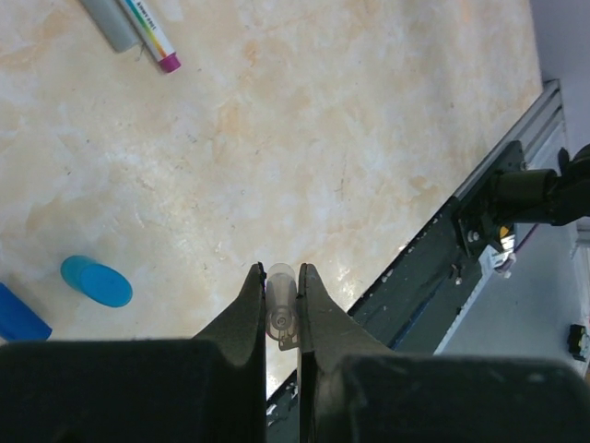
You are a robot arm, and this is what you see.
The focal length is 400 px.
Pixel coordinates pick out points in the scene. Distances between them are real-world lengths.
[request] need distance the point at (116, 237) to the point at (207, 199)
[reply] 5.7 centimeters
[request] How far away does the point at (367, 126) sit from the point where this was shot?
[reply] 33.6 centimeters
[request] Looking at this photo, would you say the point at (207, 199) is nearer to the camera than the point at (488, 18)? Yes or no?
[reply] Yes
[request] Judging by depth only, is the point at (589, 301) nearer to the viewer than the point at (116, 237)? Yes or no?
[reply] No
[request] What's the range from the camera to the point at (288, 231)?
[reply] 28.1 centimeters
